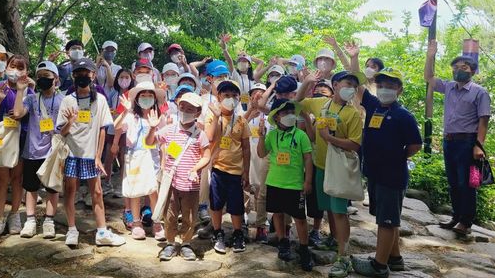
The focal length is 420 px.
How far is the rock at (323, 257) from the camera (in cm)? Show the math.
Edges: (310, 250), (336, 254)
True size ≈ 25.2 cm
Size in pixels = √((336 − 310)² + (254 − 250)²) = 26 px
Depth = focal length × true size ÷ size in pixels = 420 × 25.2 ÷ 26 = 407.1 cm
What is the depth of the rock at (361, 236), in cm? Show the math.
Edges: (350, 235), (376, 241)
True size ≈ 30.3 cm
Size in pixels = √((376 − 350)² + (241 − 235)²) = 27 px
Depth = focal length × true size ÷ size in pixels = 420 × 30.3 ÷ 27 = 471.3 cm
